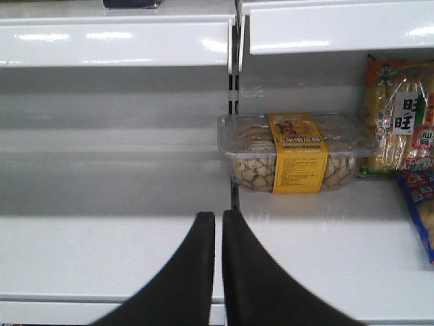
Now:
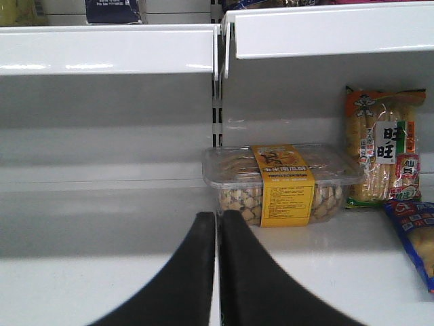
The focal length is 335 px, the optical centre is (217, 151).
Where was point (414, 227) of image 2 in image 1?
[424, 199]
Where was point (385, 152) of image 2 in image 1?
[403, 123]
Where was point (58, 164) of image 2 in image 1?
[81, 127]
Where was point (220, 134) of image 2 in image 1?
[236, 101]
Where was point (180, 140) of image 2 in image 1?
[196, 106]
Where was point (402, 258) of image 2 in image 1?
[408, 228]
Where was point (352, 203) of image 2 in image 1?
[364, 172]
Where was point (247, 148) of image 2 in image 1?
[263, 116]
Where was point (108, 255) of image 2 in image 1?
[130, 216]
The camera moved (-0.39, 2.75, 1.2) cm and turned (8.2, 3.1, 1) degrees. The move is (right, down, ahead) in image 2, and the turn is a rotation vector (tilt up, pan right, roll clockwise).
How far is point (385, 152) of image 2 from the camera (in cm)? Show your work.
In image 1: (403, 123)
Lens distortion: small
With the camera's turn undone = (403, 123) rotated by (-8.2, -3.1, -1) degrees = (379, 168)
Shift in y = 168 - 152 = 16 px
Pixels from centre = 168 - 151 = 17 px
Depth = (focal length × move down - pixels from centre × move ahead) / shift = (335 × 2.75 - 17 × 1.2) / 16 = (921.25 - 20.4) / 16 = 900.85 / 16 = 56.3 cm
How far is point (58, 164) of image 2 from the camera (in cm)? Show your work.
In image 1: (81, 127)
Lens distortion: small
With the camera's turn undone = (81, 127) rotated by (-8.2, -3.1, -1) degrees = (59, 178)
Shift in y = 178 - 164 = 14 px
Pixels from centre = 178 - 151 = 27 px
Depth = (focal length × move down - pixels from centre × move ahead) / shift = (335 × 2.75 - 27 × 1.2) / 14 = (921.25 - 32.4) / 14 = 888.85 / 14 = 63.5 cm
